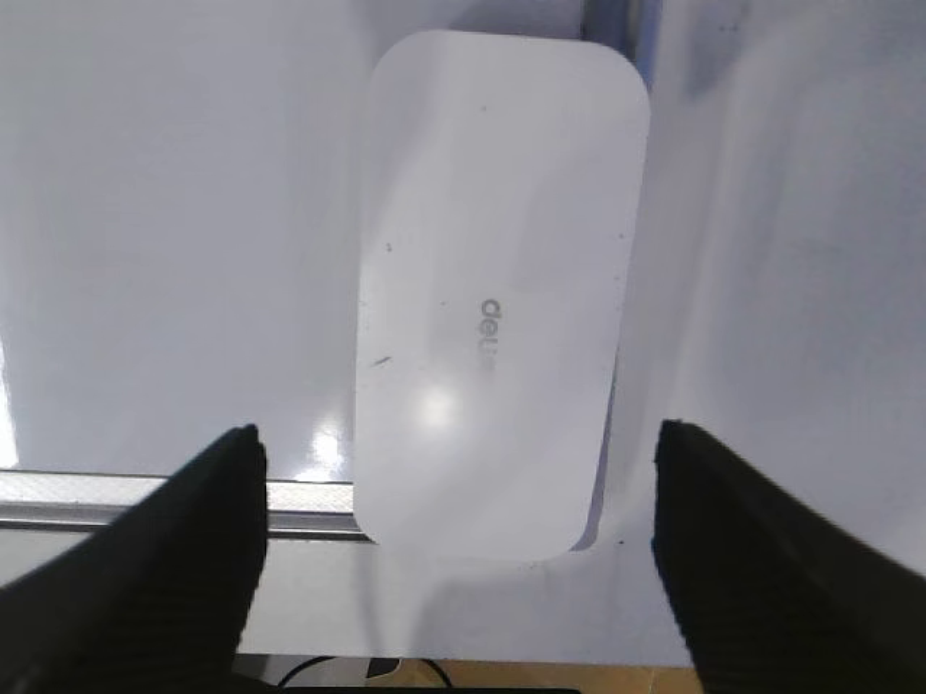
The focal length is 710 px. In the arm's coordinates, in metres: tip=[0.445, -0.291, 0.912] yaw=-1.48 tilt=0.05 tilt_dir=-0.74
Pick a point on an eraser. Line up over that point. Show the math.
Eraser: pixel (499, 289)
Going straight down, the gripper lands at: (448, 346)
Gap right in the image ≈ 0.012 m
Gap up in the image ≈ 0.014 m
Image right, in the arm's axes = (cos(yaw), sin(yaw)) = (cos(-1.48), sin(-1.48)) = (0.091, -0.996)
Image up, in the arm's axes = (-sin(yaw), cos(yaw)) = (0.996, 0.091)
Move = gap right * image right + gap up * image up = 0.012 * (0.091, -0.996) + 0.014 * (0.996, 0.091) = (0.015, -0.011) m
New position = tip + move = (0.445, -0.291) + (0.015, -0.011) = (0.460, -0.302) m
Length of the move = sqrt(0.015^2 + (-0.011)^2) = 0.019 m
Already lined up (within 0.02 m)? 0.019 < 0.02, so yes
